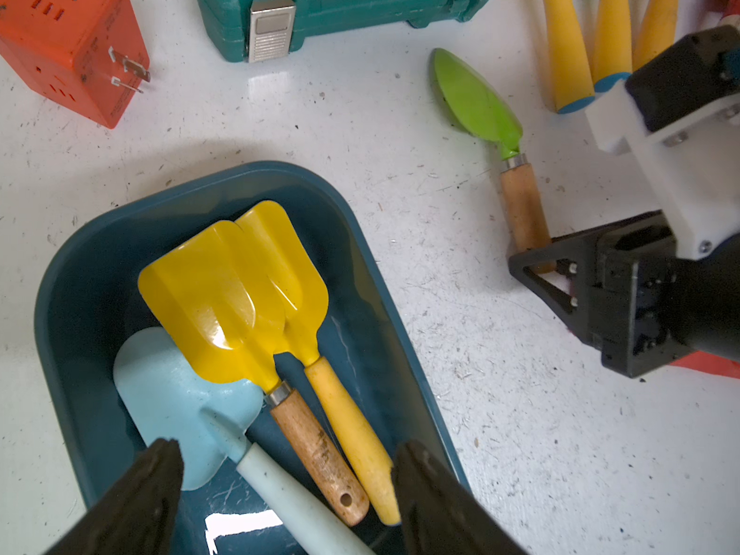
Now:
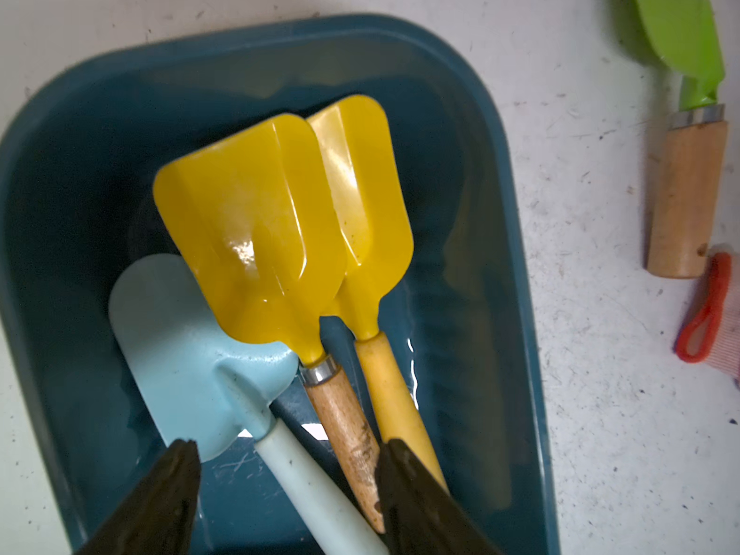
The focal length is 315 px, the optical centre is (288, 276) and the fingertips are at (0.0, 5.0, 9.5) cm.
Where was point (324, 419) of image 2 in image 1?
[287, 433]
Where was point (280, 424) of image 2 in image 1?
[254, 445]
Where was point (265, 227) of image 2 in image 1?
[221, 296]
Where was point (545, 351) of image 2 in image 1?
[463, 350]
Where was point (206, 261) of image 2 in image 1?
[181, 327]
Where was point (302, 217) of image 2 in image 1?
[245, 284]
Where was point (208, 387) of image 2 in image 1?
[195, 427]
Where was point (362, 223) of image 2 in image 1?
[291, 279]
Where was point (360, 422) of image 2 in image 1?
[316, 430]
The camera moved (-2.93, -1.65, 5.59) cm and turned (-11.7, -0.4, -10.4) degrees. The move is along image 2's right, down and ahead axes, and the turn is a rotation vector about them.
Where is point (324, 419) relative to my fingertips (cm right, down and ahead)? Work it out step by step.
In image 1: (287, 433)
Lens distortion: small
With the camera's turn undone = (287, 433) rotated by (11.7, 0.4, 10.4) degrees = (269, 357)
Shift in y = 357 - 419 = -62 px
Pixels from centre = 357 - 276 = 81 px
Depth = (focal length · move down - pixels from centre · move ahead) / shift = (315 · (-1.65) - 81 · 5.59) / (-62) = (-519.75 - 452.79) / (-62) = -972.54 / (-62) = 15.7 cm
Right of the camera ≈ 1.8 cm
Down from the camera ≈ 6.7 cm
From the fingertips = (right, down, depth) - fingertips = (1.8, 6.7, 15.7) - (0.0, 5.0, 9.5) = (1.8, 1.7, 6.2) cm
If I closed now, would that point be between the fingertips? no
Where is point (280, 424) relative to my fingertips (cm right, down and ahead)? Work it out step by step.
In image 1: (254, 445)
Lens distortion: small
With the camera's turn undone = (254, 445) rotated by (11.7, 0.4, 10.4) degrees = (237, 362)
Shift in y = 362 - 424 = -62 px
Pixels from centre = 362 - 276 = 86 px
Depth = (focal length · move down - pixels from centre · move ahead) / shift = (315 · (-1.65) - 86 · 5.59) / (-62) = (-519.75 - 480.74) / (-62) = -1000.49 / (-62) = 16.1 cm
Right of the camera ≈ -0.4 cm
Down from the camera ≈ 7.1 cm
From the fingertips = (right, down, depth) - fingertips = (-0.4, 7.1, 16.1) - (0.0, 5.0, 9.5) = (-0.4, 2.1, 6.6) cm
If I closed now, would that point be between the fingertips? no
